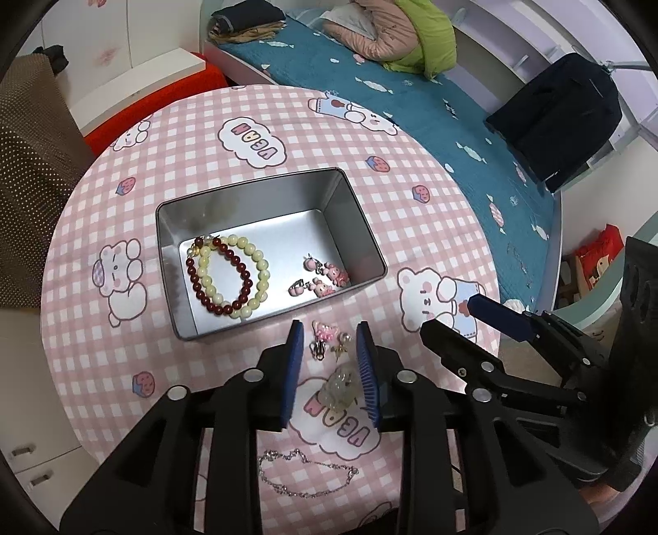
Need depth of point (511,257) from the camera. Round it. Spell it out.
Answer: twenty-eight inches
Say whether point (162,111) is located less than 5 inches from the camera that shot this. Yes or no?
Answer: no
depth of point (253,277)
Round it. Spell it out.
Answer: eight inches
Give the 3D distance separating point (253,277) and point (477,403). Round it. Spell it out.
Answer: seven inches
how about point (147,389), is it farther than 3 inches from the camera
Yes or no?
Answer: yes
